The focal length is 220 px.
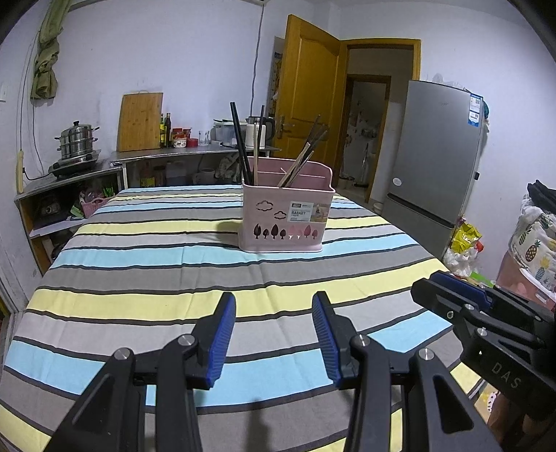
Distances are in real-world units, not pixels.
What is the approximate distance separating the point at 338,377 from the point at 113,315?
0.256m

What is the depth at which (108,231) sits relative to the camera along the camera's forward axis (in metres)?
0.343

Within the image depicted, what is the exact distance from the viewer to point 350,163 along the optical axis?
12.647 ft

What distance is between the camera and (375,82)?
2613 millimetres

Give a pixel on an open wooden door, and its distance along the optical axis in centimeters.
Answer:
[309,99], 171.2 centimeters

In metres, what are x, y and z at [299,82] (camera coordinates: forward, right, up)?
(1.576, 0.184, 1.197)

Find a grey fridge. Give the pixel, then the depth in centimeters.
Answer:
(436, 165), 98.3 centimeters

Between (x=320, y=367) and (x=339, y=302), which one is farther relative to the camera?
(x=339, y=302)

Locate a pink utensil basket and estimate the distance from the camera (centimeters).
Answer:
(287, 217), 34.8 centimeters

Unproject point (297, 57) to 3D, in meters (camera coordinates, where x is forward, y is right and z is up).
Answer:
(1.442, 0.166, 1.386)

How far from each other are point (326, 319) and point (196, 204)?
0.470 metres

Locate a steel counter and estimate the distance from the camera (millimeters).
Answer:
[180,151], 1230 millimeters

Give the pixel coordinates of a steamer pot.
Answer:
(74, 145)

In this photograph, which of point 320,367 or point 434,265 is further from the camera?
point 434,265

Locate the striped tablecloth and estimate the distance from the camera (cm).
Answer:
(149, 281), 25.7 cm

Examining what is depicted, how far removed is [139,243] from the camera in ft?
1.073

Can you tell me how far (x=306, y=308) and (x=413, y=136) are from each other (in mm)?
1258

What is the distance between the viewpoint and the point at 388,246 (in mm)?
418

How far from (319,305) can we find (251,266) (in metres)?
0.226

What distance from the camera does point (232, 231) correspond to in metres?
0.410

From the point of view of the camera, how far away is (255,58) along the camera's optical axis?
5.168 ft

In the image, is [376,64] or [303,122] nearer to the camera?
[303,122]

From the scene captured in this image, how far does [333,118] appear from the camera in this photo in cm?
198.6
